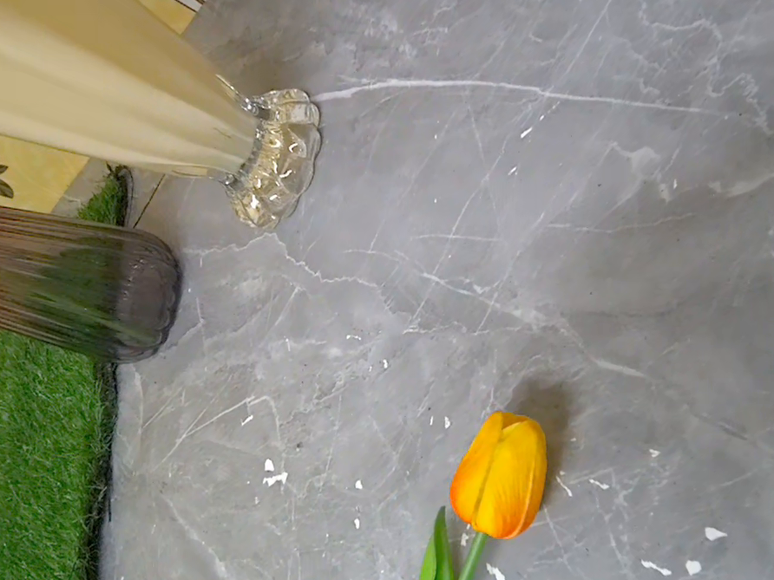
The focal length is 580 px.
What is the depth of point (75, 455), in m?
0.50
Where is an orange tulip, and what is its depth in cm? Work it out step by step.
Location: (497, 487)
Edges: (463, 459), (542, 490)
Apparent size = √((542 − 463)² + (490 − 459)²) = 85 px
Physical size ≈ 3.2 cm
Distance = focal length × physical size / apparent size = 580 × 3.2 / 85 = 21.8 cm
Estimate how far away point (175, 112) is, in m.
0.32
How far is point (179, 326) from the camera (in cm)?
45.4
